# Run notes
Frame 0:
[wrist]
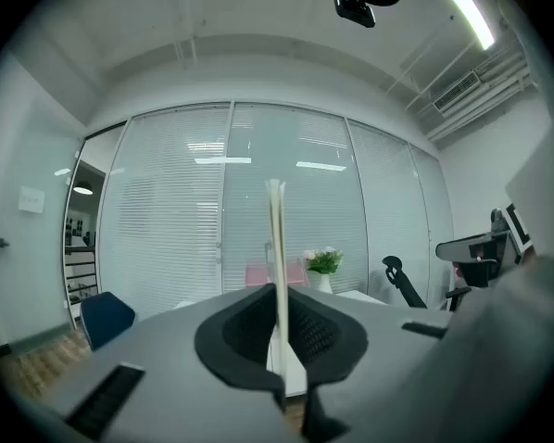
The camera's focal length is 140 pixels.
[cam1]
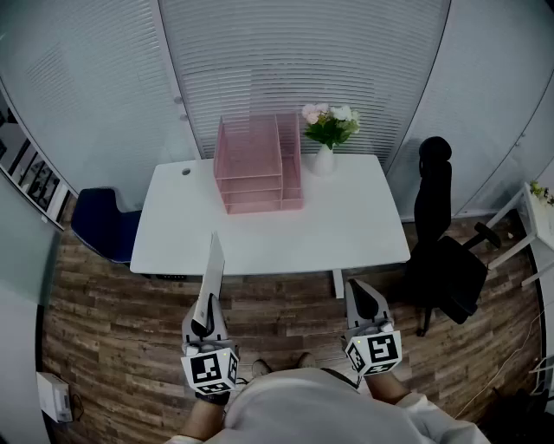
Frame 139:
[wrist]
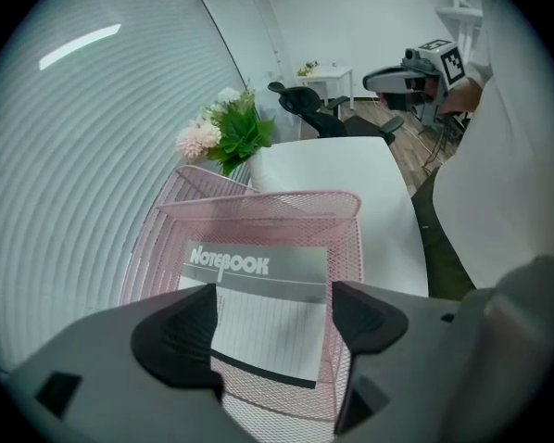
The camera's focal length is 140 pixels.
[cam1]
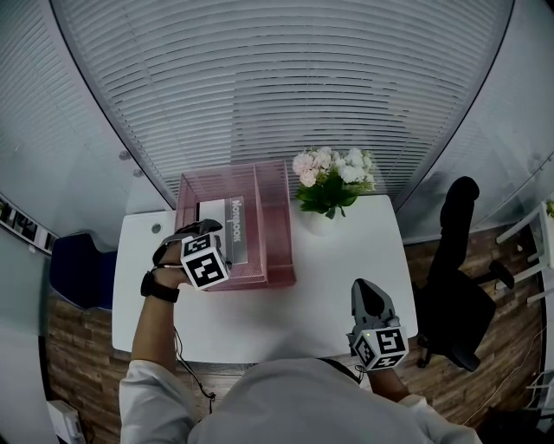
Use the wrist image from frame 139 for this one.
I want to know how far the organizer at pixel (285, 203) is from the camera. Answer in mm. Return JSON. {"answer_mm": 139}
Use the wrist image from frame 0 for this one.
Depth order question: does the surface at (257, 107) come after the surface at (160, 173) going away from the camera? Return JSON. {"answer": true}
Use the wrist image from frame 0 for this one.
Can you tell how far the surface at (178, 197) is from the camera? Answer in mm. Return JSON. {"answer_mm": 831}
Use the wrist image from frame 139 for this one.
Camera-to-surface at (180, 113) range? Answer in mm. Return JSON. {"answer_mm": 253}
